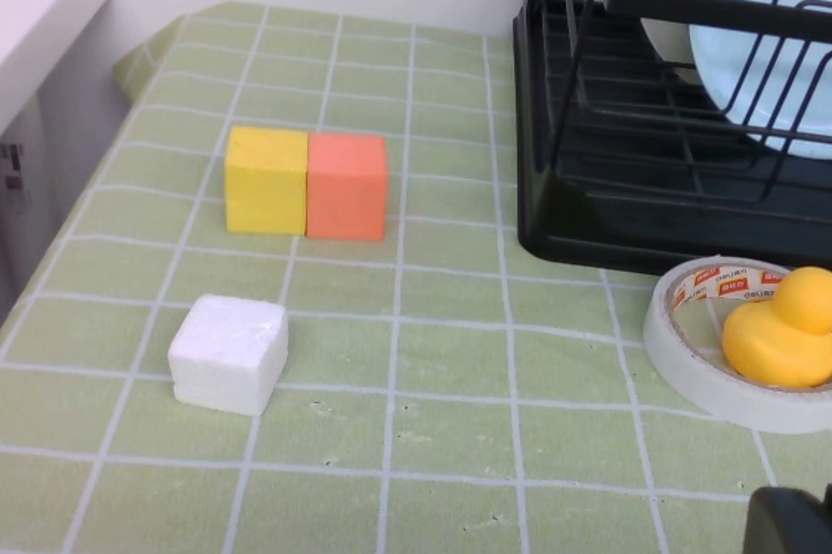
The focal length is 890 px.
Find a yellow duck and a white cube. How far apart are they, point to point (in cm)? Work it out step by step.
Yellow duck: at (783, 330), depth: about 38.8 cm
White cube: at (229, 353), depth: about 33.3 cm
Difference in the image plane: about 22.6 cm
Depth difference = 38.8 - 33.3 = 5.5 cm
Straight-line distance = sqrt(difference in the image plane^2 + depth difference^2) = sqrt(22.6^2 + 5.5^2) = 23.3 cm
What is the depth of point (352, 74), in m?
0.589
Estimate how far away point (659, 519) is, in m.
0.335
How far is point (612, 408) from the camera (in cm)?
37.7
